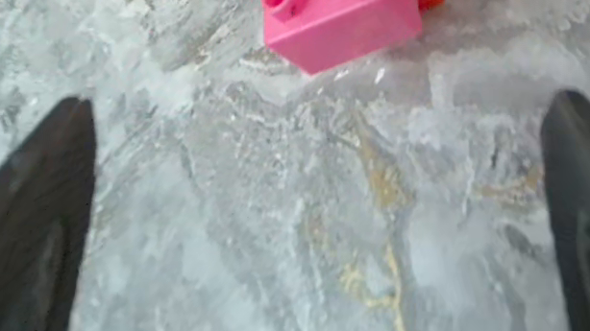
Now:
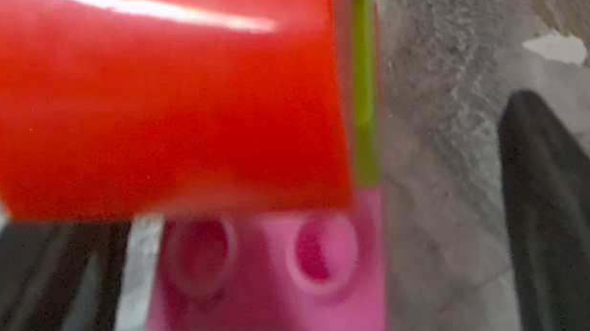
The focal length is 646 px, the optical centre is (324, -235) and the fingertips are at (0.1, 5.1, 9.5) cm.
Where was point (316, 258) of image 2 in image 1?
out of view
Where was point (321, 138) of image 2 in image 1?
out of view
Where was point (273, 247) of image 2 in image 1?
out of view
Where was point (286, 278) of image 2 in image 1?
out of view
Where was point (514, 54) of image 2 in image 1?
out of view
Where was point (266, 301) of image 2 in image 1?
[316, 4]
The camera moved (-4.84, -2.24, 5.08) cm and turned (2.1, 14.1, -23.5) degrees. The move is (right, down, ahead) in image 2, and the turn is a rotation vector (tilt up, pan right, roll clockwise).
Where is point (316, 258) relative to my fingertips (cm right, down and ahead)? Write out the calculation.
Same point in image 1: out of view, so can't triangulate
Depth by eye ≈ 8.6 cm
Right of the camera ≈ -0.1 cm
Down from the camera ≈ 6.1 cm
Offset = (right, down, depth) − fingertips = (-0.1, 6.1, 8.6) − (0.1, 5.1, 9.5) = (-0.2, 1.0, -0.9) cm
Between the fingers? yes
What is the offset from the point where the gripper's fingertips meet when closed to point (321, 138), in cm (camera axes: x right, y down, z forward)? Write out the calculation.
Same point in image 1: out of view, so can't triangulate
Depth by eye ≈ 5.2 cm
Right of the camera ≈ 0.0 cm
Down from the camera ≈ 2.8 cm
Offset = (right, down, depth) − fingertips = (0.0, 2.8, 5.2) − (0.1, 5.1, 9.5) = (-0.1, -2.3, -4.3) cm
Between the fingers? no
